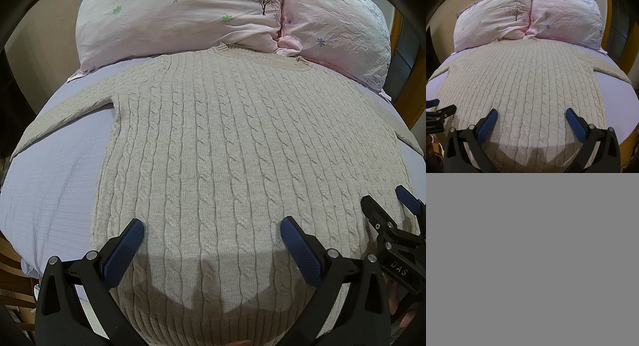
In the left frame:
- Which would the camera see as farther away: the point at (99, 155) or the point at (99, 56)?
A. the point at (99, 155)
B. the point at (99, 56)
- B
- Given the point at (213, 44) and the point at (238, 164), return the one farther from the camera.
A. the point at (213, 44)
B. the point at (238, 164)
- A
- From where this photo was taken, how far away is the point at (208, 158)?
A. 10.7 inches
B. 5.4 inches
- B
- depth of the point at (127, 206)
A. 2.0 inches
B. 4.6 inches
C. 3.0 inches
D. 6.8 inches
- B
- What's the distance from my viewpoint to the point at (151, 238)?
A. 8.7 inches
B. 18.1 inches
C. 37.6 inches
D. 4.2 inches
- D
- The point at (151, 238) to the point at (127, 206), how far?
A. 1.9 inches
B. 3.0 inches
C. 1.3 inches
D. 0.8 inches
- C
